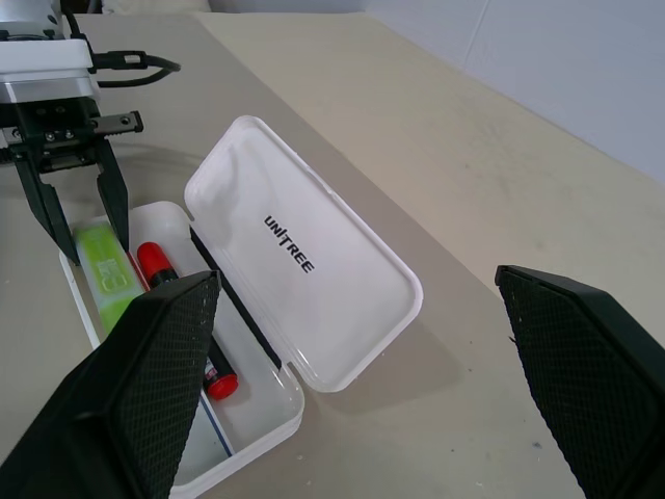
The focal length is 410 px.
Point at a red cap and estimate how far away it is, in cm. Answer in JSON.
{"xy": [222, 387], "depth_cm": 22.6}
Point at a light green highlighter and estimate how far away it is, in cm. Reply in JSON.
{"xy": [114, 283], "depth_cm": 24.9}
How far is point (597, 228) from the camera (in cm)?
42.8
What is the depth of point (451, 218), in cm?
39.9
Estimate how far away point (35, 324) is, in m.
0.240
